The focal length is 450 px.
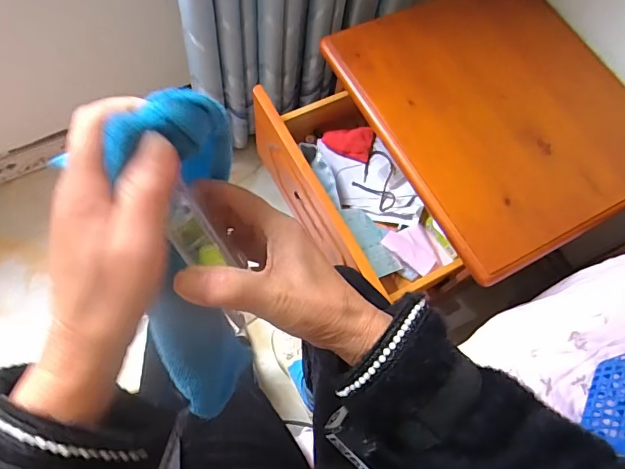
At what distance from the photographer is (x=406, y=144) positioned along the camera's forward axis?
0.69m

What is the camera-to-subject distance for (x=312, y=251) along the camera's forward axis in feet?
0.89

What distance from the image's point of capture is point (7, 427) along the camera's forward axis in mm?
193

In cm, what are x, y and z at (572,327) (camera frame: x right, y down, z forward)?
(33.9, 12.1, 58.9)

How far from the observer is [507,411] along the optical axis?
0.26 metres

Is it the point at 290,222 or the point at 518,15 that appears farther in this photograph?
the point at 518,15

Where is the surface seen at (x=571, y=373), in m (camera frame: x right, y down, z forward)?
(0.316, 0.170, 0.551)

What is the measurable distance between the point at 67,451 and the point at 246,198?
0.16 m

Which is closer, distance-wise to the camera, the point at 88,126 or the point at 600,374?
the point at 88,126

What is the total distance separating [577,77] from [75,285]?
0.91 metres

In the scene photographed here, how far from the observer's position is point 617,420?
19.45 inches

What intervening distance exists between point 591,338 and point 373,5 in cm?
85.8

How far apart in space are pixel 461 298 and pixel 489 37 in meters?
1.15

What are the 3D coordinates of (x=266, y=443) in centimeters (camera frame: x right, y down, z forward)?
(-4.8, 22.0, 47.6)

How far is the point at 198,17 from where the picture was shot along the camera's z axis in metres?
0.83

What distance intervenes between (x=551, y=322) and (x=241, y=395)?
0.43 m

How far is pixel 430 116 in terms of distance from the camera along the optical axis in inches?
28.21

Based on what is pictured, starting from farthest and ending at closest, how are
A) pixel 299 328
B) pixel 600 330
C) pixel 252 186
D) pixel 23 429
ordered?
1. pixel 252 186
2. pixel 600 330
3. pixel 299 328
4. pixel 23 429

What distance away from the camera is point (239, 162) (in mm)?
1275

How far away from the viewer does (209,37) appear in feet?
2.88

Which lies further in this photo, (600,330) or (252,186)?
(252,186)

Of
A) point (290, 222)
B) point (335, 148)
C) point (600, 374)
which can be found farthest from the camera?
point (335, 148)

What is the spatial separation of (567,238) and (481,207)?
5.15 inches
